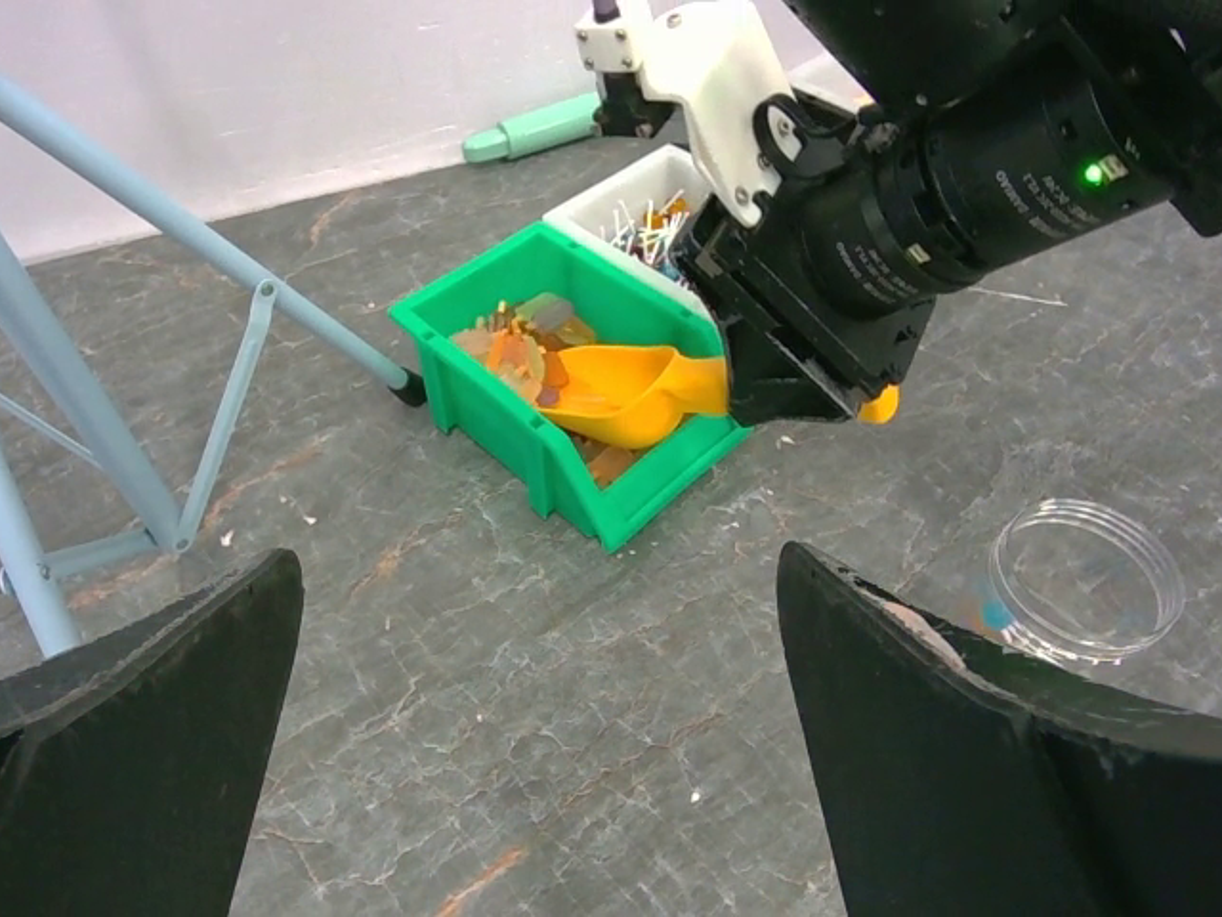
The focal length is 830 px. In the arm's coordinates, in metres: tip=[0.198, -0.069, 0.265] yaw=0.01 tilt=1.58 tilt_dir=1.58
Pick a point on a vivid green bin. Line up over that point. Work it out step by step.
Vivid green bin: at (535, 262)
Where the gripper would land: (570, 897)
Error right in the picture ≈ -0.012 m
Error up in the picture ≈ 0.341 m
Picture right, in the arm's axes = (cos(yaw), sin(yaw)) = (cos(0.01), sin(0.01)) = (1.000, 0.010)
Picture up, in the arm's axes = (-sin(yaw), cos(yaw)) = (-0.010, 1.000)
Move = error right × picture right + error up × picture up = -0.012 × (1.000, 0.010) + 0.341 × (-0.010, 1.000) = (-0.015, 0.341) m
New position = tip + move = (0.198, -0.069) + (-0.015, 0.341) = (0.183, 0.272) m
Length of the move = √((-0.015)² + 0.341²) = 0.341 m
Lined up already (within 0.02 m)? 0.341 ≥ 0.02, so no
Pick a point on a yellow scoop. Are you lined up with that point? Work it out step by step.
Yellow scoop: at (636, 386)
Where the gripper would land: (570, 897)
Error right in the picture ≈ 0.044 m
Error up in the picture ≈ 0.250 m
Picture right, in the arm's axes = (cos(yaw), sin(yaw)) = (cos(0.01), sin(0.01)) = (1.000, 0.010)
Picture up, in the arm's axes = (-sin(yaw), cos(yaw)) = (-0.010, 1.000)
Move = error right × picture right + error up × picture up = 0.044 × (1.000, 0.010) + 0.250 × (-0.010, 1.000) = (0.041, 0.250) m
New position = tip + move = (0.198, -0.069) + (0.041, 0.250) = (0.239, 0.181) m
Length of the move = √(0.041² + 0.250²) = 0.253 m
Lined up (within 0.02 m)? 0.253 ≥ 0.02, so no
